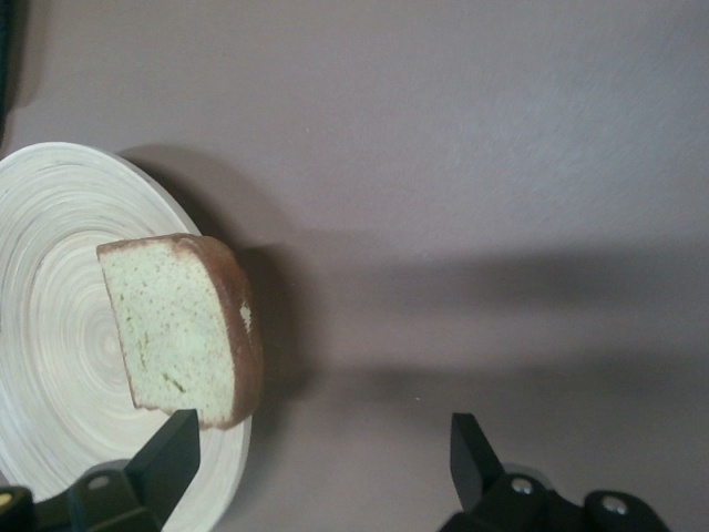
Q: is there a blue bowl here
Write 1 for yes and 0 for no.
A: 0
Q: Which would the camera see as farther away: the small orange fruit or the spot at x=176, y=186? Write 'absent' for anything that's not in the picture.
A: absent
